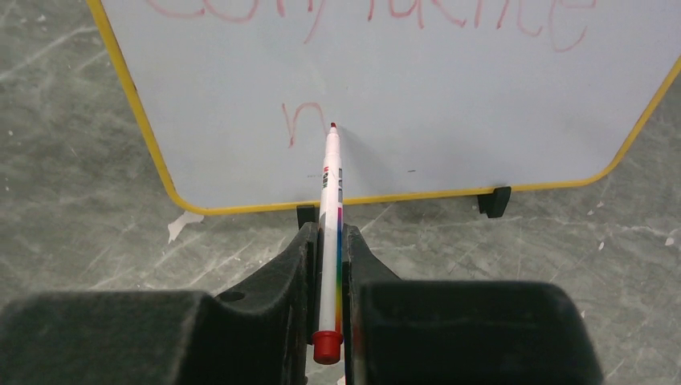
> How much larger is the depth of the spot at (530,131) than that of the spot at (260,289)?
approx. 15.8 cm
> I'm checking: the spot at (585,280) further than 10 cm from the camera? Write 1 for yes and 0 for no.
1
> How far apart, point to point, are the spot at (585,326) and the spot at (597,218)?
approx. 10.0 cm
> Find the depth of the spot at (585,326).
approx. 30.4 cm
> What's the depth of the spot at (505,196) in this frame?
approx. 27.7 cm
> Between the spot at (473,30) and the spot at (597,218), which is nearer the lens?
the spot at (473,30)
